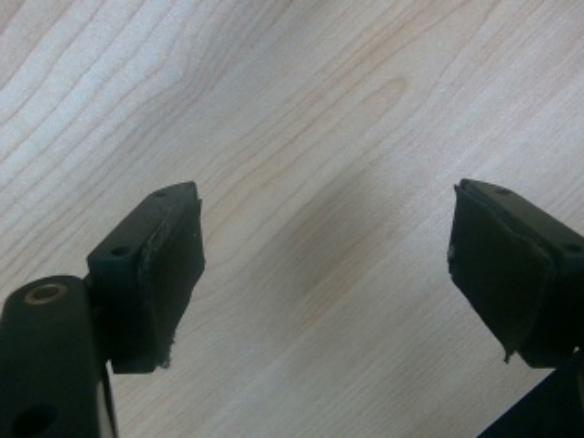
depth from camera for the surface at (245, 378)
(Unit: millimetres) Looks like 162 mm.
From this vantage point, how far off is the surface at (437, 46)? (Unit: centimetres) It's about 14.3 cm away.
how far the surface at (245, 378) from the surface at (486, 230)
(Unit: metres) About 0.116 m apart.
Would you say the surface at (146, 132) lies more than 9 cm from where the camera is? Yes.
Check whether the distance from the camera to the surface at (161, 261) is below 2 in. No.
